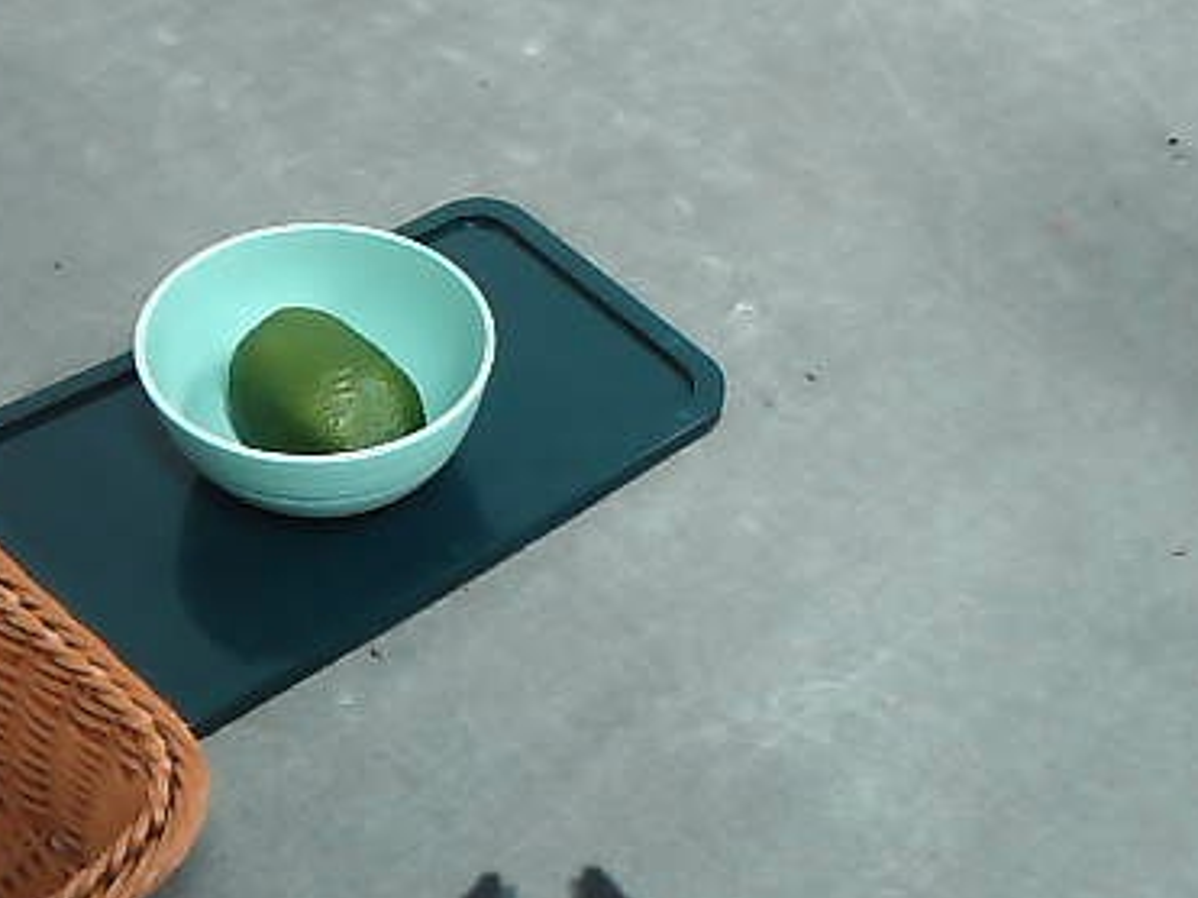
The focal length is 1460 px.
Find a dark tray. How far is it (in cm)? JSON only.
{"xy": [586, 398], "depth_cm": 55.6}
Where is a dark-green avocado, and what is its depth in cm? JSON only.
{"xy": [324, 386], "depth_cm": 48.7}
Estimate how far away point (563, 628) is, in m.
0.49
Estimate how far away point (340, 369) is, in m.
0.49
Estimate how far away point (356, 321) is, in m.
0.53
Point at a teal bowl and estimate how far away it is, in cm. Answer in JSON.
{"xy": [201, 308], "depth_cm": 50.9}
